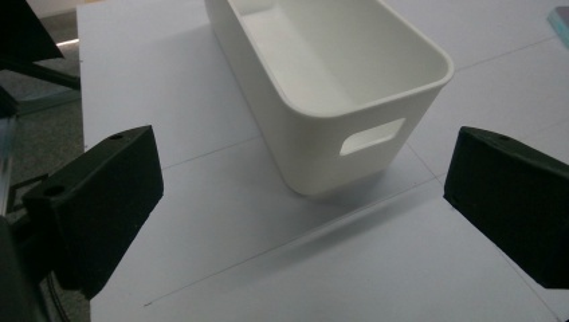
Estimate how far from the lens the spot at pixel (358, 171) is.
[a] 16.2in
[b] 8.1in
b
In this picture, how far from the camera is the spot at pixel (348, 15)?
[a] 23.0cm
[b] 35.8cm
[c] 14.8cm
a
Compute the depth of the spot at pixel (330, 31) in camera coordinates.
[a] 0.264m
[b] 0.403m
a
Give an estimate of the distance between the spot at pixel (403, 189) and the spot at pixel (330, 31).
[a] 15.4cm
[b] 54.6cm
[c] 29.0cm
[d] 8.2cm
a
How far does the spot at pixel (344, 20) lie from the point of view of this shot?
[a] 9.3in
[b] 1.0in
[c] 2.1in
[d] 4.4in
a
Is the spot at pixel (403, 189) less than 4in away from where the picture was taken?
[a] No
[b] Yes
a
